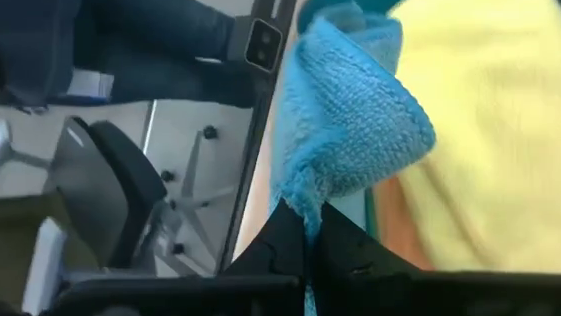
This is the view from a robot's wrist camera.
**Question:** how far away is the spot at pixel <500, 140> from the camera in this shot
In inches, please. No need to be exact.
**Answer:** approx. 7 inches

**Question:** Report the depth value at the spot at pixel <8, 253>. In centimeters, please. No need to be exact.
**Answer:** approx. 95 centimeters

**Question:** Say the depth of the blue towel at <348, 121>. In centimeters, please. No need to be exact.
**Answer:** approx. 10 centimeters

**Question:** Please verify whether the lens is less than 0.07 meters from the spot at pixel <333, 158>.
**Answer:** no

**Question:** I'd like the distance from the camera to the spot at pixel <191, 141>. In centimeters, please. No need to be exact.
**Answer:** approx. 136 centimeters

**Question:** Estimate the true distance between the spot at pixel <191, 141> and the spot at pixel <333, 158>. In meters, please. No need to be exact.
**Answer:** approx. 1.32 meters

